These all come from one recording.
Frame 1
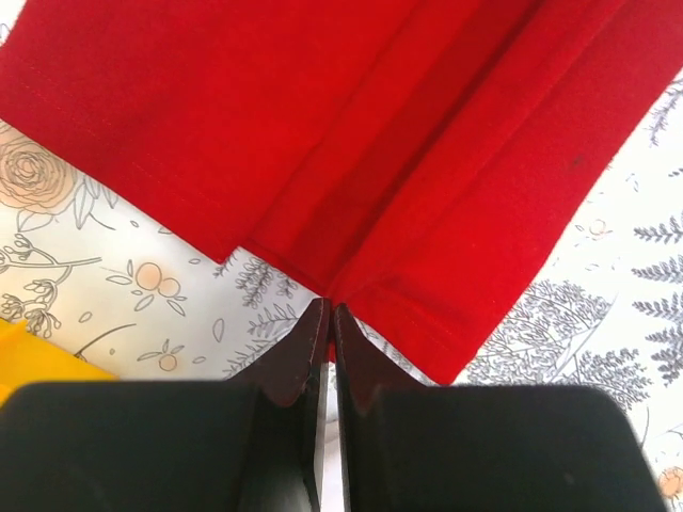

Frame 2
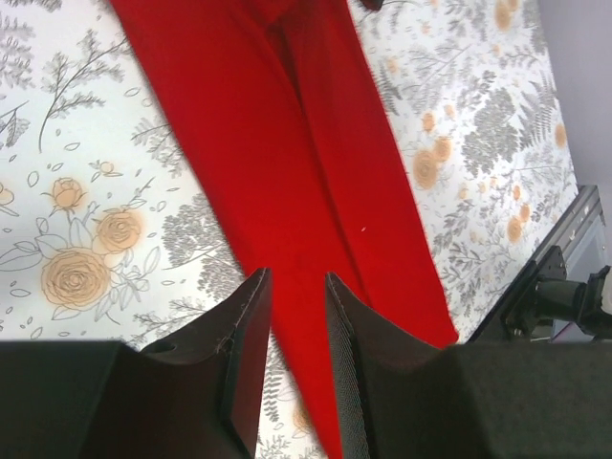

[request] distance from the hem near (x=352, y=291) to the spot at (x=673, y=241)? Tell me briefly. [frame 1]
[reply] Estimated: 15.7 cm.
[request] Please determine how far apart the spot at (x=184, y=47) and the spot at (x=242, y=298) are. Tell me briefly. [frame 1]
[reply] 10.5 cm or so.
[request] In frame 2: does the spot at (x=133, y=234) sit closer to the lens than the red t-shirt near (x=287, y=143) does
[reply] Yep.
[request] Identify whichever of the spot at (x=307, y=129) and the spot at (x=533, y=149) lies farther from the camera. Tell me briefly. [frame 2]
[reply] The spot at (x=533, y=149) is deeper.
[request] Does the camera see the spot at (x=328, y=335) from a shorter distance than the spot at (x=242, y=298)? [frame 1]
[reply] Yep.
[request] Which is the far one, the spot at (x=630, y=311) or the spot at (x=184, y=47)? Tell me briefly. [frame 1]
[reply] Looks like the spot at (x=630, y=311).
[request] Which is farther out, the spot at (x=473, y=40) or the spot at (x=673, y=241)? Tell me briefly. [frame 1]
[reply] The spot at (x=673, y=241), by depth.
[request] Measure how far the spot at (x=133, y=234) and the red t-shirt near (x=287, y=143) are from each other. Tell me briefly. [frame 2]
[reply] I get 14.6 cm.
